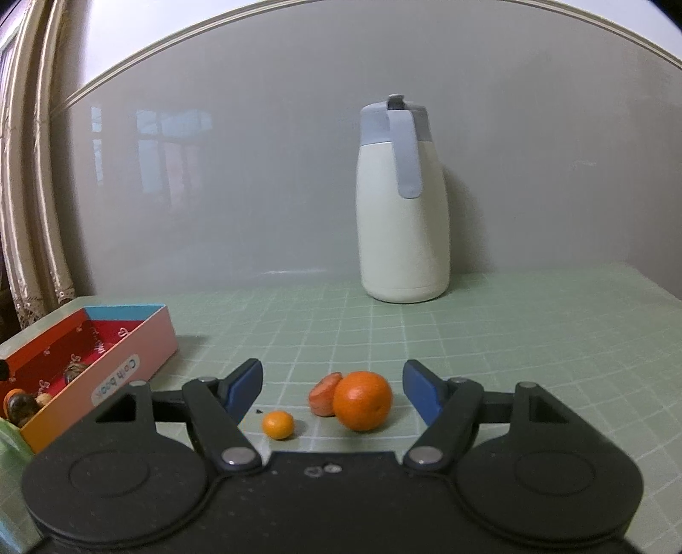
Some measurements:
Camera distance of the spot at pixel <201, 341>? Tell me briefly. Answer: 0.371m from the camera.
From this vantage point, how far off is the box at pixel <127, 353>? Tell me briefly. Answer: Around 0.257m.
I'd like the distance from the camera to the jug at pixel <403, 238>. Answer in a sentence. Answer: The camera is 0.385m from the jug at pixel <403, 238>.
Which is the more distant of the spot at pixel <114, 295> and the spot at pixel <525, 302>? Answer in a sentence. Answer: The spot at pixel <114, 295> sits farther back.
